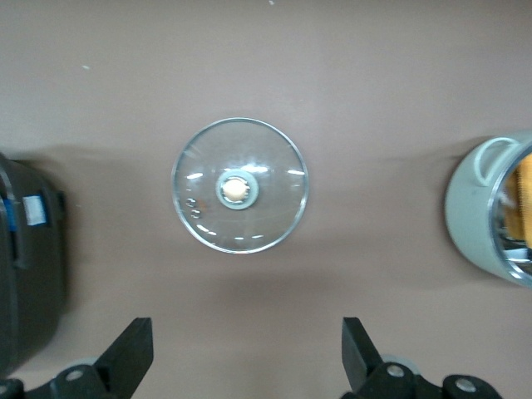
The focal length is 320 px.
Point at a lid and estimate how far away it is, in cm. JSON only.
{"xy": [241, 178], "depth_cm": 53.1}
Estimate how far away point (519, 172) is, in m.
0.516
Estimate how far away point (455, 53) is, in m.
0.543
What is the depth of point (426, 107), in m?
0.553
